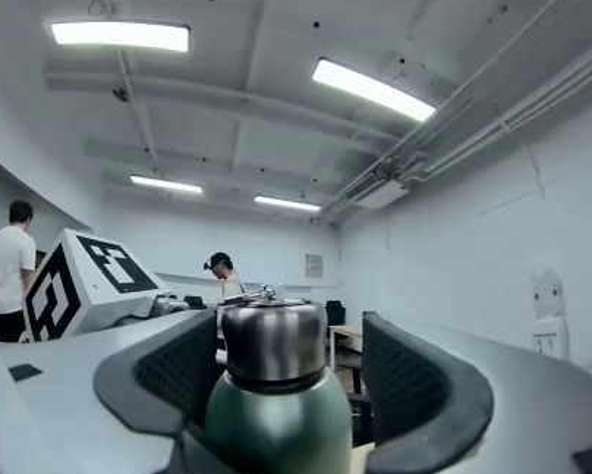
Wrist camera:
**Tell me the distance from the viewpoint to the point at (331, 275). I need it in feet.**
16.8 feet.

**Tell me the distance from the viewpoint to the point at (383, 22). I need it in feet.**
5.0 feet.

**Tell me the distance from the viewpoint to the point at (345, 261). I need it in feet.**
16.7 feet.

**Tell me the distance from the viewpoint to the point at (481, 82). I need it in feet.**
5.8 feet.

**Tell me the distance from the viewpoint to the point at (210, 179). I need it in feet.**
12.1 feet.

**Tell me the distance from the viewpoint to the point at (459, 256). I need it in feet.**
8.2 feet.

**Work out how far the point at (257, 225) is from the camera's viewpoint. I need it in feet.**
15.8 feet.

